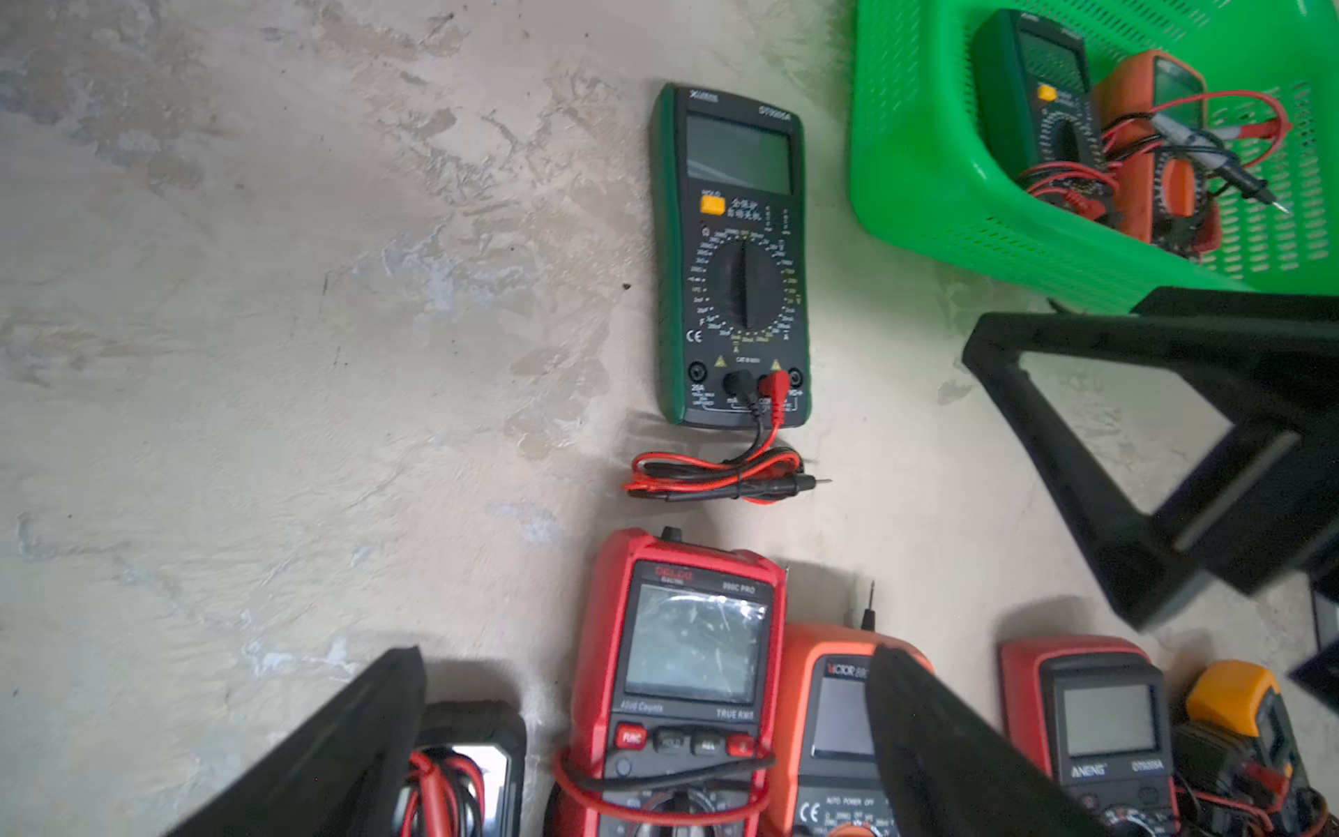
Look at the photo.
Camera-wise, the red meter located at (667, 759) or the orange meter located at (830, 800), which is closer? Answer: the red meter
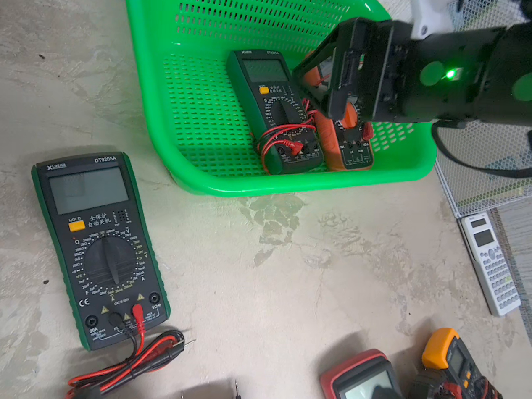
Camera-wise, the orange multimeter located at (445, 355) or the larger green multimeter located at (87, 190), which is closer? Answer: the larger green multimeter
